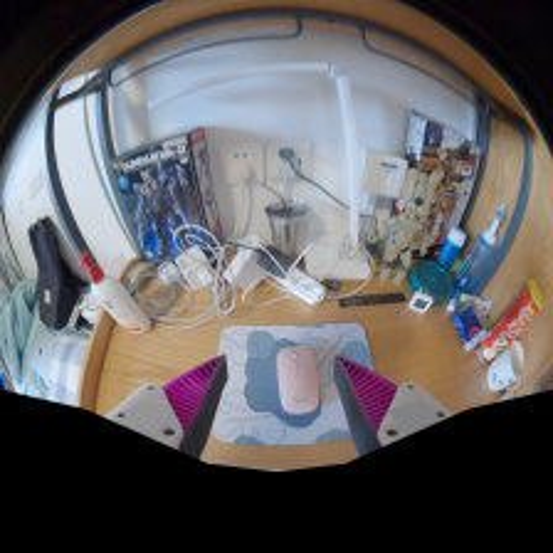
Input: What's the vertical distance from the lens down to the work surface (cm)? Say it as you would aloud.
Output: Thirty-five centimetres
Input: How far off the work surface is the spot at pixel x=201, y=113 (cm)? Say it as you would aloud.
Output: Thirty-four centimetres
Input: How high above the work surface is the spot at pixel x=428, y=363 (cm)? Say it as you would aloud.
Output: Zero centimetres
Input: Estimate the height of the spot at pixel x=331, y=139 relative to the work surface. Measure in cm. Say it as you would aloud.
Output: Twenty-six centimetres
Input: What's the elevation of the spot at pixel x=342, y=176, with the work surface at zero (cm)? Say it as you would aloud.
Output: Eighteen centimetres
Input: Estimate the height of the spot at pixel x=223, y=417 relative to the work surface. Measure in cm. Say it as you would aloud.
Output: Zero centimetres
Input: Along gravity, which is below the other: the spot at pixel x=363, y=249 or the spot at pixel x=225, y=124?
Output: The spot at pixel x=363, y=249
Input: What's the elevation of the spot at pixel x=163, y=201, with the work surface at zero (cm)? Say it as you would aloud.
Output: Eighteen centimetres
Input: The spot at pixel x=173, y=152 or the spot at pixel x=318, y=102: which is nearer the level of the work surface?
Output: The spot at pixel x=173, y=152
